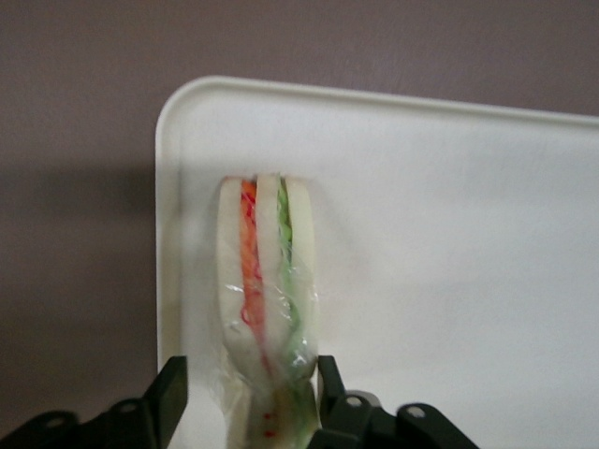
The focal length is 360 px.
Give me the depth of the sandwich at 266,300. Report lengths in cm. I'd say 15.6cm.
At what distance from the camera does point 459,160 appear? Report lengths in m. It's roughly 0.228m from the lens.
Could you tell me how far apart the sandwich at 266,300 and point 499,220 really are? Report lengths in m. About 0.173m, straight-line.
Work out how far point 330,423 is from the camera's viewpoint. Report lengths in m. 0.102m from the camera.
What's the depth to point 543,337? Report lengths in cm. I'd say 26.4cm.
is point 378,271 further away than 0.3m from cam no
